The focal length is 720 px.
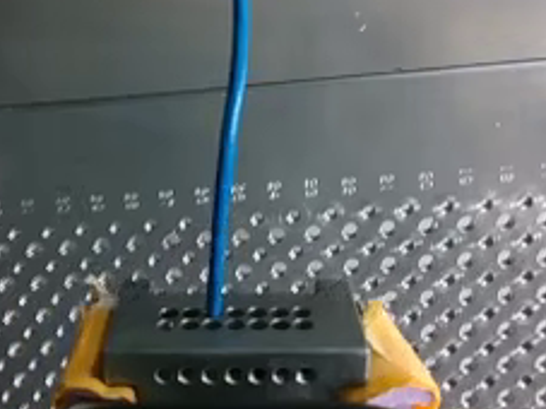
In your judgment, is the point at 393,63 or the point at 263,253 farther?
the point at 263,253

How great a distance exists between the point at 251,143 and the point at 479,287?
0.146 m

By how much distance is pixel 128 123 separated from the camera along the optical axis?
39.0 cm

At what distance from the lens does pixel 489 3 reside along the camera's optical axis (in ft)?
1.207

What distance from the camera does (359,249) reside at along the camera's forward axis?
398 millimetres

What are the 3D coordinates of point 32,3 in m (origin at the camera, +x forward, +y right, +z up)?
(0.379, -0.127, 0.106)

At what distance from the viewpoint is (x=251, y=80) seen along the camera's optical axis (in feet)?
1.248

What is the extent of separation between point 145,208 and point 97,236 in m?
0.033

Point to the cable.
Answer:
(229, 133)

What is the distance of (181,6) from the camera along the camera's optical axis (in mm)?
375

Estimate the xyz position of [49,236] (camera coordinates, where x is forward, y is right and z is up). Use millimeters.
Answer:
(406, -128, -19)

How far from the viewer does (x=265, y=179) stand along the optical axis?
39.2 centimetres

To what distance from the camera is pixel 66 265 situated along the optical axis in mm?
409

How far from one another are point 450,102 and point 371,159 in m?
0.049

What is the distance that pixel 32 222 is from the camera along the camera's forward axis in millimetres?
405

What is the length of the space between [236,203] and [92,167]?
8.3 cm
